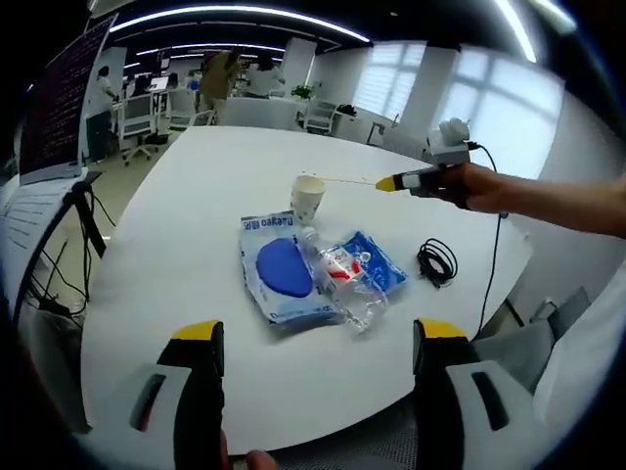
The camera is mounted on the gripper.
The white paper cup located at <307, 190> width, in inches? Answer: about 2.1 in
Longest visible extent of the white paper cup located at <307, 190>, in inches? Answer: about 3.5 in
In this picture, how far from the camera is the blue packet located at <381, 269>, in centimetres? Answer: about 34.0 cm
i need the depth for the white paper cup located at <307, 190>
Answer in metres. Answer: about 0.369 m
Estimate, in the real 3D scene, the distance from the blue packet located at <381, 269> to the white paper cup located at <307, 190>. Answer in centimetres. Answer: about 19.2 cm
